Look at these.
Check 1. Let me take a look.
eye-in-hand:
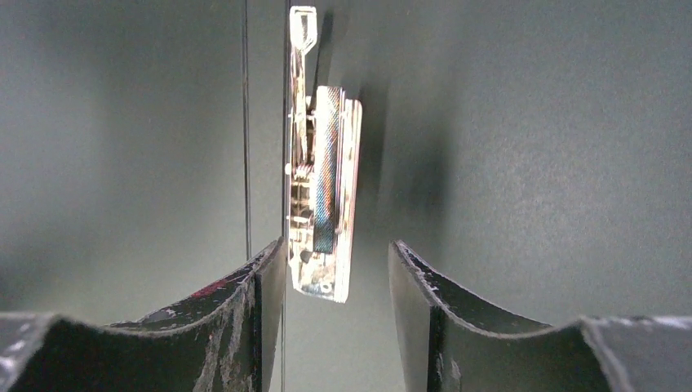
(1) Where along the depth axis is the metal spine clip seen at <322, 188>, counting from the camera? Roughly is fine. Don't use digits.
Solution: six inches
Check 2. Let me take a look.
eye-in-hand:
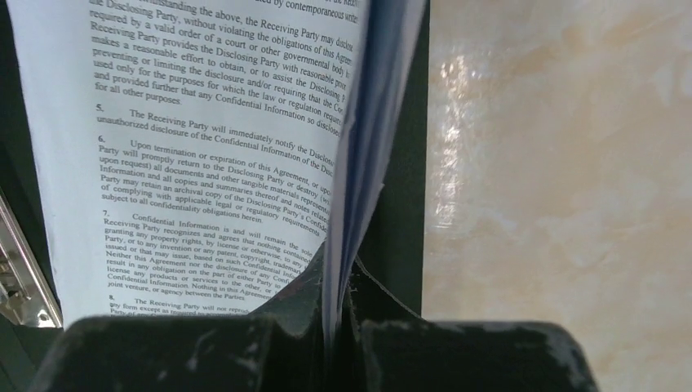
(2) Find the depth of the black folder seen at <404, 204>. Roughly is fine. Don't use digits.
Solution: six inches
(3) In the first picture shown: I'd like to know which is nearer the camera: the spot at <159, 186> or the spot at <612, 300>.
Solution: the spot at <612, 300>
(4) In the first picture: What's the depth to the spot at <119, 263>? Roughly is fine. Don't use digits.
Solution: nine inches
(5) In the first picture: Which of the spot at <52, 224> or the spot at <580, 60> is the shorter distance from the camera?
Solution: the spot at <580, 60>
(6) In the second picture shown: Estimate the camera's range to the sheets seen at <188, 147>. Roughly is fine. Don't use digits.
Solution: six inches
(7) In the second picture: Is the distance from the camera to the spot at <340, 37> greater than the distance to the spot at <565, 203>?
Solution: no
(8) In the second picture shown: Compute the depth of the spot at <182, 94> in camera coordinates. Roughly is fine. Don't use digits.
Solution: six inches
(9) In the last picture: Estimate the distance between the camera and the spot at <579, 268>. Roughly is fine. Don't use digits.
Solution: seven inches
